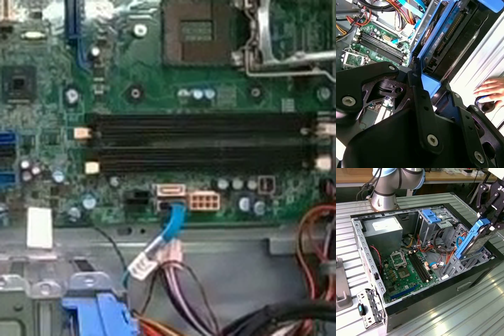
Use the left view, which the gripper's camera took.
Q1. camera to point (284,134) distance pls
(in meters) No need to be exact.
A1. 0.43 m

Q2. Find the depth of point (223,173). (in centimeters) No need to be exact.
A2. 42 cm

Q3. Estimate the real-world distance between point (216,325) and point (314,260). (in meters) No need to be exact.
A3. 0.07 m

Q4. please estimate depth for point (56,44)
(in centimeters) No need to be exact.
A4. 41 cm

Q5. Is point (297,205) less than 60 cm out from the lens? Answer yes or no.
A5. Yes

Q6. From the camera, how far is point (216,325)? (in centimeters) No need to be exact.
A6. 43 cm

